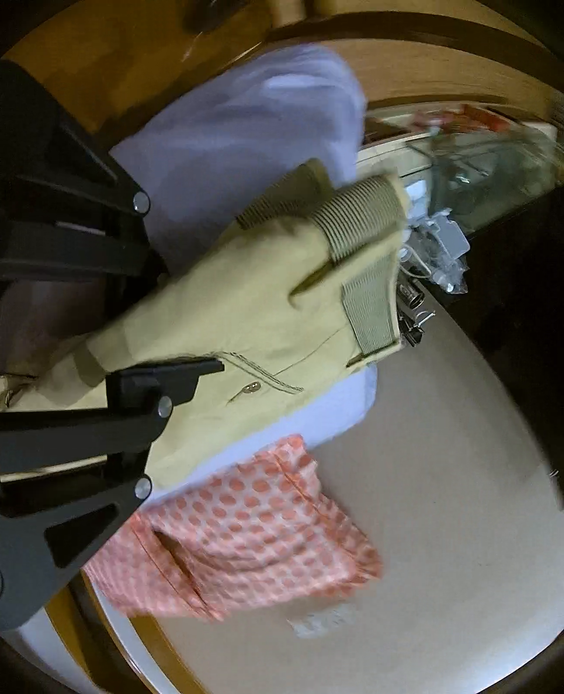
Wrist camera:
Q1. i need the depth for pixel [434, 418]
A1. 58.1 centimetres

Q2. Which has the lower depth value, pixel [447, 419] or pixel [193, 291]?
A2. Pixel [193, 291]

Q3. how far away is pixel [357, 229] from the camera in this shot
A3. 7.9 centimetres

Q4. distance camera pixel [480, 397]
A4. 55.0 centimetres

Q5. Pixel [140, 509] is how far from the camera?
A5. 49.7 centimetres

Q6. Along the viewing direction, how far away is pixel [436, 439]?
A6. 55.8 centimetres

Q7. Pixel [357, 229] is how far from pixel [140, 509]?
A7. 70.2 centimetres

